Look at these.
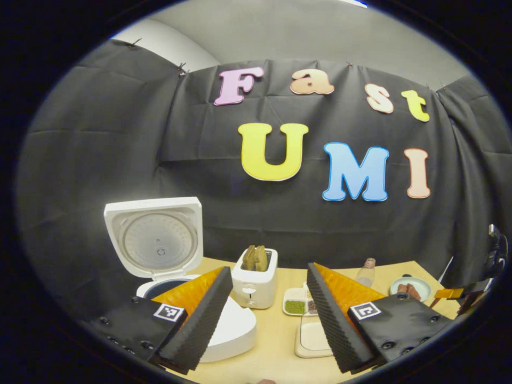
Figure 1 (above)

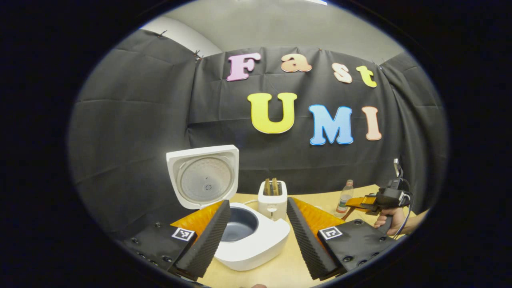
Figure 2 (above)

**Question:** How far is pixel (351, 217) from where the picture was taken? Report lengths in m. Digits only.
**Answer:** 0.429

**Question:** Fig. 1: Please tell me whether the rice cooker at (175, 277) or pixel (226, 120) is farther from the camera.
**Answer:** pixel (226, 120)

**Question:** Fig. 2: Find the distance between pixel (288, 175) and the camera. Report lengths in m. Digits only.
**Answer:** 0.902

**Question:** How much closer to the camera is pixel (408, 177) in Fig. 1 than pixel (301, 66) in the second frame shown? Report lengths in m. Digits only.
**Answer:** 0.164

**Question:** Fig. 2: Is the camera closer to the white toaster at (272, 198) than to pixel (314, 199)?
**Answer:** yep

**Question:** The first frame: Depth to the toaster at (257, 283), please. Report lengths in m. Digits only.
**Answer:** 0.457

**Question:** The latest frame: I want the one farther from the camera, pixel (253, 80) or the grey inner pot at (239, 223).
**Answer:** pixel (253, 80)

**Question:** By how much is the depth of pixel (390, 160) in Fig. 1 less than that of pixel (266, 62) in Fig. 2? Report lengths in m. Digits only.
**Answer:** 0.180

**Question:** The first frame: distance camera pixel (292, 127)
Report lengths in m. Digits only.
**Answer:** 0.798

